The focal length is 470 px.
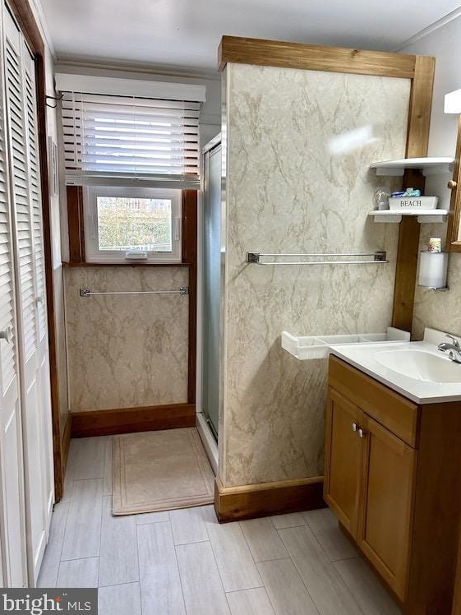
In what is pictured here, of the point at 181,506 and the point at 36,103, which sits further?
the point at 181,506

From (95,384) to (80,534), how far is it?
3.94ft

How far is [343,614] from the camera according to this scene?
182 centimetres

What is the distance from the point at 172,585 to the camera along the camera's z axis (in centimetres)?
195

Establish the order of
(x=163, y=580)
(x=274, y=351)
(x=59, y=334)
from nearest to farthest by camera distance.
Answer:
(x=163, y=580) < (x=274, y=351) < (x=59, y=334)

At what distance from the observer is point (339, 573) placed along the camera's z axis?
6.70 feet

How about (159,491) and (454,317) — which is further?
(159,491)

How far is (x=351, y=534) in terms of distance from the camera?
2022 mm

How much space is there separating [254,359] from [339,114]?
48.9 inches

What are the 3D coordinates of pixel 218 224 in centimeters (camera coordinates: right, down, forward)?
(-7, -50, 287)

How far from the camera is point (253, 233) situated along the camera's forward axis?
2.23 metres

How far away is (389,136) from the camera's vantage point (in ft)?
7.58

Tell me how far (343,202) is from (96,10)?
1.46 meters

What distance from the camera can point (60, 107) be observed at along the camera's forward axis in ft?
9.59

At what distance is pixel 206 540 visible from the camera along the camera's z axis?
224 centimetres

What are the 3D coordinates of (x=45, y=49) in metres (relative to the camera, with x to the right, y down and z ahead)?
(-0.94, -1.31, 2.40)

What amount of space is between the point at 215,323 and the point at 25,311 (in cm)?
146

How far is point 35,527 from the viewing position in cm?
186

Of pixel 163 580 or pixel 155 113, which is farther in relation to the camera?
pixel 155 113

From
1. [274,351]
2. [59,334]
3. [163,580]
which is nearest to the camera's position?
[163,580]

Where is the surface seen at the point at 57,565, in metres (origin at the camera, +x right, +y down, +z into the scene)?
(-0.74, 1.11, 2.04)

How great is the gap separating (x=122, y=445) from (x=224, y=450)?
1.09 meters

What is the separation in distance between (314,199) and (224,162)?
465 mm
